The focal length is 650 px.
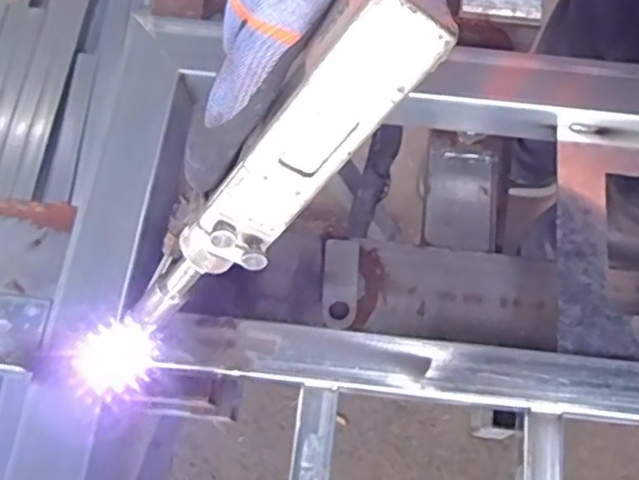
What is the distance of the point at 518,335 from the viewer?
0.41 meters

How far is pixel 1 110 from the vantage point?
1.29 m

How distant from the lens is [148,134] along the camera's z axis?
0.40 metres

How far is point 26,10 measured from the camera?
4.473ft

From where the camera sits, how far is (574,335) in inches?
14.42

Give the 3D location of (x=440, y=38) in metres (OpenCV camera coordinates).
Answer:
(0.040, -0.067, 0.215)

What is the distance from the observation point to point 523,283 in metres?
0.43

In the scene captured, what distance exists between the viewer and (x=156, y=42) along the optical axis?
0.42 meters

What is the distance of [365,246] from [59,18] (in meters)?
1.17

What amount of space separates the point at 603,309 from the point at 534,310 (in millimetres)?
56

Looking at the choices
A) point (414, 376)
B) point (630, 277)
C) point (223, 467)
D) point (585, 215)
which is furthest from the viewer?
point (223, 467)

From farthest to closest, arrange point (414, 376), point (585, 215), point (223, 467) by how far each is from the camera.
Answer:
point (223, 467) → point (585, 215) → point (414, 376)

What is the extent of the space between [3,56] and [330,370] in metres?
1.24

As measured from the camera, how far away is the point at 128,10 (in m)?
1.35

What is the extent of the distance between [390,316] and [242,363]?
0.11 m

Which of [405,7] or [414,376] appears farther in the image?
[414,376]

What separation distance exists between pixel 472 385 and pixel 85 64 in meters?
1.20

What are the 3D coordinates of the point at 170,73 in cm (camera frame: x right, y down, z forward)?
(-9.3, -10.5, 41.6)

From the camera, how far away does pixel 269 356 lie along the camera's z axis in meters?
0.35

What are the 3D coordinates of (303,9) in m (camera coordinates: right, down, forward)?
(-0.006, -0.082, 0.234)

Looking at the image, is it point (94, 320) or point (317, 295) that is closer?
point (94, 320)

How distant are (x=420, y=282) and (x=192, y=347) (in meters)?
0.16

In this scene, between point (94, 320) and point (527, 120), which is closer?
point (94, 320)
